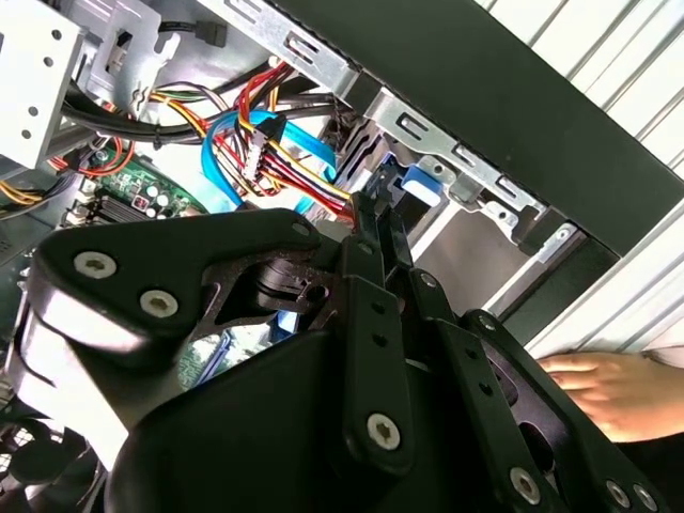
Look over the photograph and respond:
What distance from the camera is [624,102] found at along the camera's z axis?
312mm

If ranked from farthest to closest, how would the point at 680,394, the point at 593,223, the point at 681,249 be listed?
the point at 680,394 → the point at 681,249 → the point at 593,223

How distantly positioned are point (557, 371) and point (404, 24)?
387mm

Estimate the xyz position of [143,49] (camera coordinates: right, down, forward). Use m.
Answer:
(-0.112, -0.117, 0.239)

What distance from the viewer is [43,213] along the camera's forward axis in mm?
342

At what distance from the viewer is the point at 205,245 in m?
0.089

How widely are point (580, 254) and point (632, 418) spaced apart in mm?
321

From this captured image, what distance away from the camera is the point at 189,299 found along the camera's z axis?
74 mm

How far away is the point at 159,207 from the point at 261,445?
0.301m

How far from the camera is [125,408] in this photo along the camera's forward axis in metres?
0.065

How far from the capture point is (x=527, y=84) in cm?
14.3

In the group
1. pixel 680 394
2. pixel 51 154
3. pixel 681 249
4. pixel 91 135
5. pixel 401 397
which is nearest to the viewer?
pixel 401 397

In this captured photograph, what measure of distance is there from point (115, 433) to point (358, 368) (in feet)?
0.131

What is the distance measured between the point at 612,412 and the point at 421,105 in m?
0.391

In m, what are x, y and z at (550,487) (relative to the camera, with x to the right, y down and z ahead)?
(0.035, 0.039, 0.069)

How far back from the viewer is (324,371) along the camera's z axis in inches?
3.19

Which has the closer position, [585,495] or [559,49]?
[585,495]

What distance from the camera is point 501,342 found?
0.115 m

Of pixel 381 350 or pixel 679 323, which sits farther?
pixel 679 323

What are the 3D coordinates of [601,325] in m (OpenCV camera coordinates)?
(0.253, 0.069, 0.406)

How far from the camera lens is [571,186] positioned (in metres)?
0.160

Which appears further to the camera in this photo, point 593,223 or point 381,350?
point 593,223

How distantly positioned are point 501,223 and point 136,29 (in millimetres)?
222
